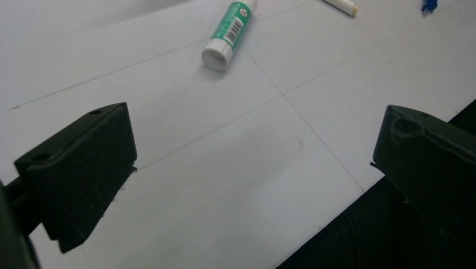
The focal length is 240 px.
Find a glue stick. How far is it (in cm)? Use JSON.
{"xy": [229, 33], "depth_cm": 21.9}
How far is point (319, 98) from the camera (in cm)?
23.0
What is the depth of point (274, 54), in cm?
24.8
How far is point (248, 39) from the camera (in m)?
0.252
